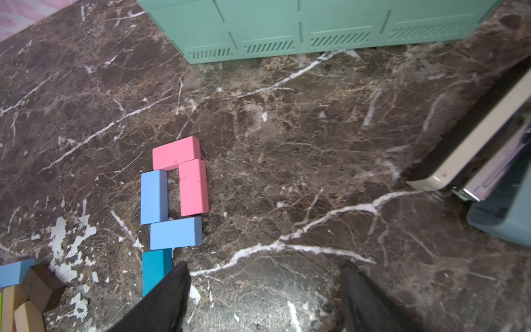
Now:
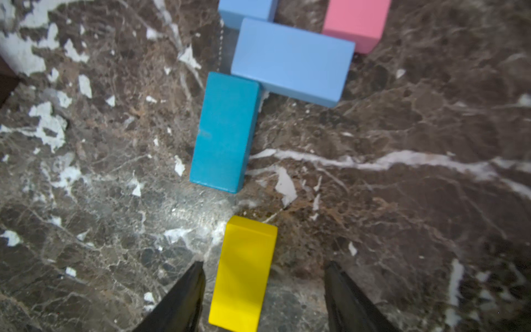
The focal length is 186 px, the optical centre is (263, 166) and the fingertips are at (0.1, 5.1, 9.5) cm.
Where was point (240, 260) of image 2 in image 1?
out of view
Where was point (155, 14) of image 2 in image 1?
[121, 229]
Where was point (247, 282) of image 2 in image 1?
out of view
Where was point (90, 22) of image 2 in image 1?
[95, 244]
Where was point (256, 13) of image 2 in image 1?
[154, 220]
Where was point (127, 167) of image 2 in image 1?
[118, 315]
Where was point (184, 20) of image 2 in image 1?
[133, 227]
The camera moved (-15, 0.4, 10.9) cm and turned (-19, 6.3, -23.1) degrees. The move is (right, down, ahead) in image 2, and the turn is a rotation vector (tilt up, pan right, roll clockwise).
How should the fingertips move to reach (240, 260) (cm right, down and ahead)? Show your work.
In image 1: out of view, so can't triangulate
Depth by eye: about 10.9 cm
Right of the camera: about -1.3 cm
Down from the camera: about 5.1 cm
From the fingertips = (right, down, depth) - fingertips = (-1.3, 5.1, 10.9) - (0.1, 5.1, 9.5) = (-1.4, 0.0, 1.4) cm
Is that point where the fingertips would close? maybe
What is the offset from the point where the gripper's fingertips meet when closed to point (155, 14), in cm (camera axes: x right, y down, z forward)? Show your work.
In image 1: (121, 229)
Lens distortion: small, but non-square pixels can throw off triangulation
Depth by eye: about 12.0 cm
Right of the camera: about -7.0 cm
Down from the camera: about -9.2 cm
From the fingertips = (right, down, depth) - fingertips = (-7.0, -9.2, 12.0) - (0.1, 5.1, 9.5) = (-7.1, -14.3, 2.5) cm
Is that point where the fingertips would close? no
